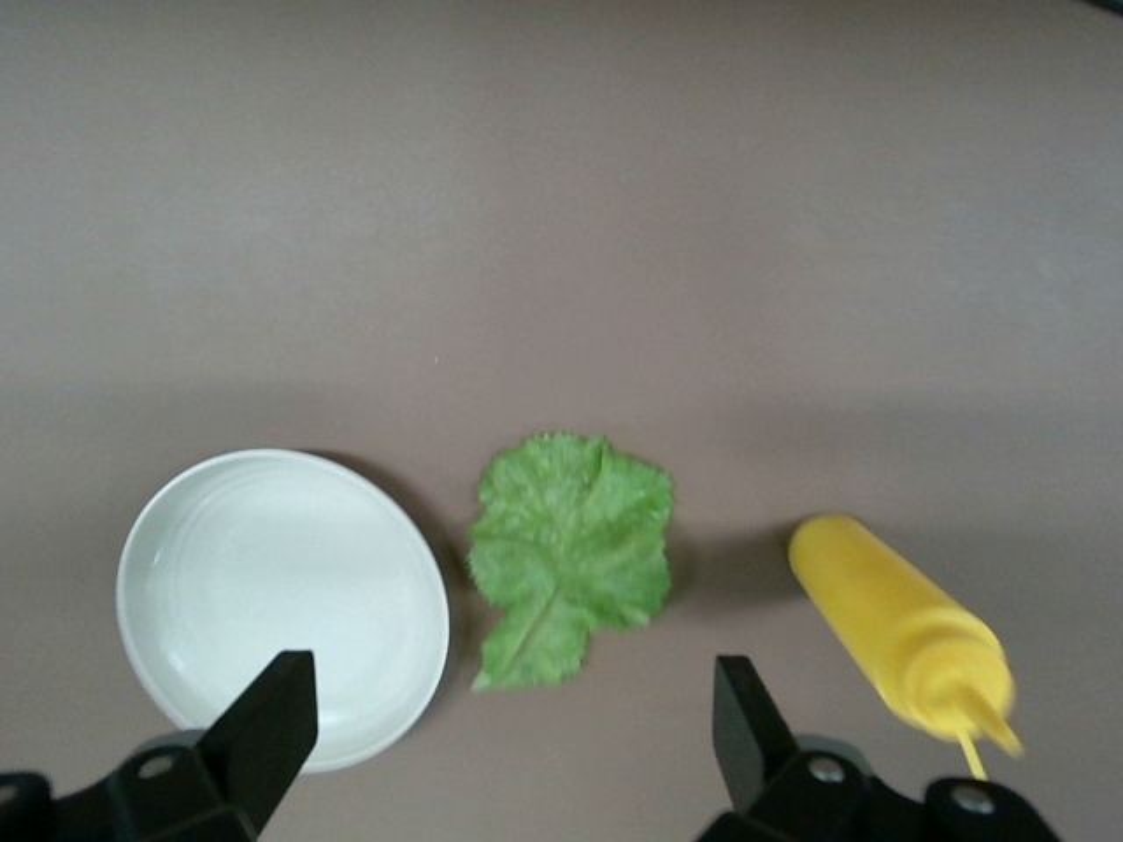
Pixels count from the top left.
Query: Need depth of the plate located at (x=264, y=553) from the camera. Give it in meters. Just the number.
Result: 0.42
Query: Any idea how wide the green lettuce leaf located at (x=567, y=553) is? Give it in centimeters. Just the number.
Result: 11
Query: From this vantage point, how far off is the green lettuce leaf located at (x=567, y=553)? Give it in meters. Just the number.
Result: 0.39
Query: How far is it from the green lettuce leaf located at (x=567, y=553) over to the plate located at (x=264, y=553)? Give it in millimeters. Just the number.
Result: 190
